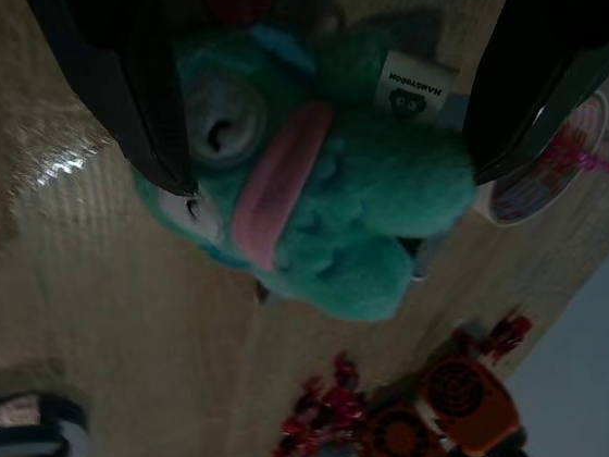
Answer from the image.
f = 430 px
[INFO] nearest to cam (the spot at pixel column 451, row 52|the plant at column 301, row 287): no plant in this image
[INFO] measured depth of the spot at pixel column 111, row 65: 6 centimetres
[INFO] depth of the spot at pixel column 14, row 115: 12 centimetres
[INFO] teal plush keychain in frame: true
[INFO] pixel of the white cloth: no white cloth in this image
